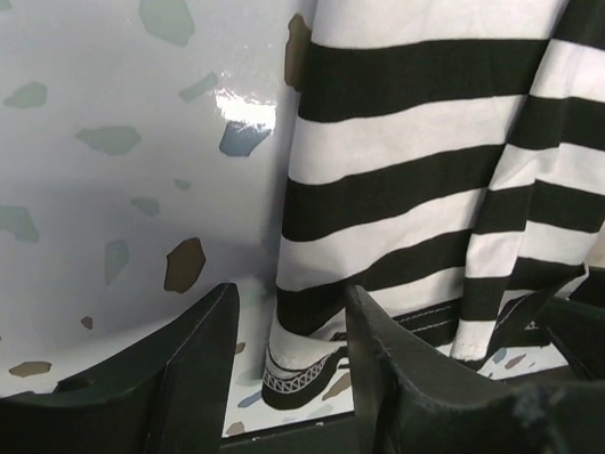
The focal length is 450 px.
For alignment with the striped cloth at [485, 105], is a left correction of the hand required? No.
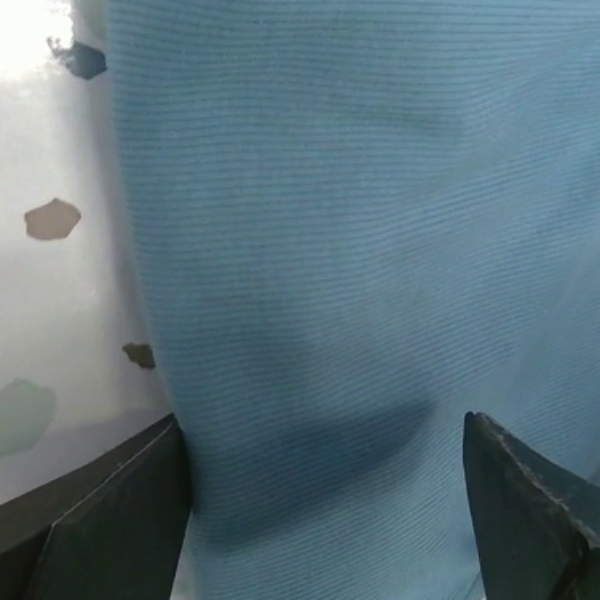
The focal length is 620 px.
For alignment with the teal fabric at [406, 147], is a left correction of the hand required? No.
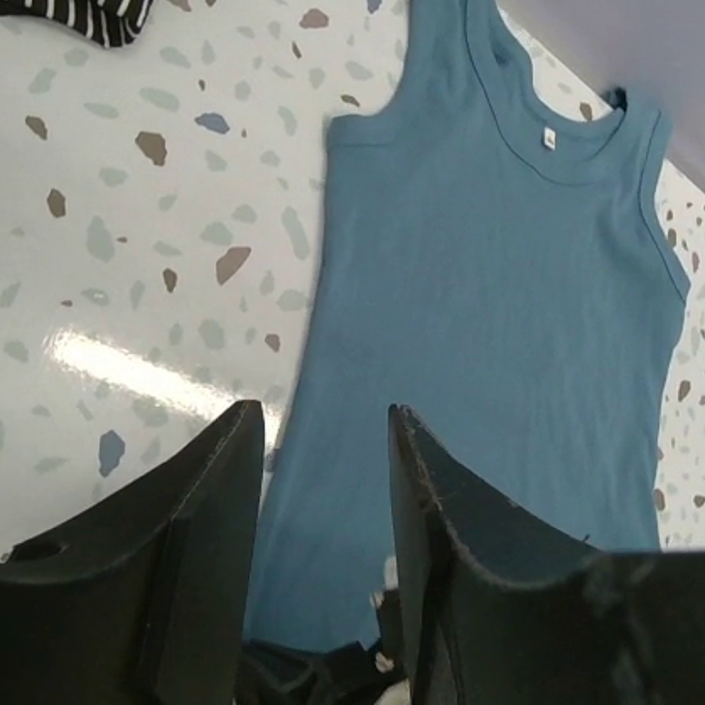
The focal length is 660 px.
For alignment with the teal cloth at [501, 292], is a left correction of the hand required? No.
